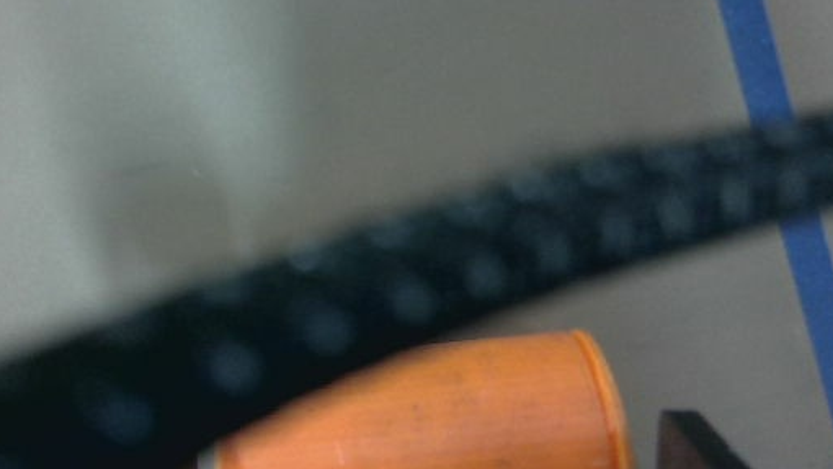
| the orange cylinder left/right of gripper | Right |
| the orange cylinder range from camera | 0.15 m |
